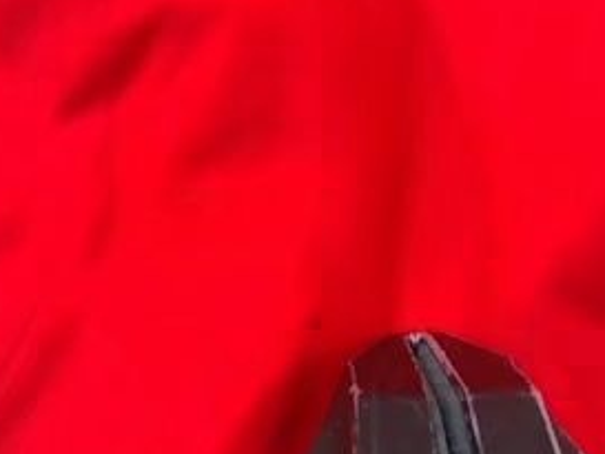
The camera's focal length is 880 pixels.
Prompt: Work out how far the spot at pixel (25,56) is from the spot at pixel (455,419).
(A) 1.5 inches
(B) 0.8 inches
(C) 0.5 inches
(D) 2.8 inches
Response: D

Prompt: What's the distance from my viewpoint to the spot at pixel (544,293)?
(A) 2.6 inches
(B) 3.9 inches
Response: B

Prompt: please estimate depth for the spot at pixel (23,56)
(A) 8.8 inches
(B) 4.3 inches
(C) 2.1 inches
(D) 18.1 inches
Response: B

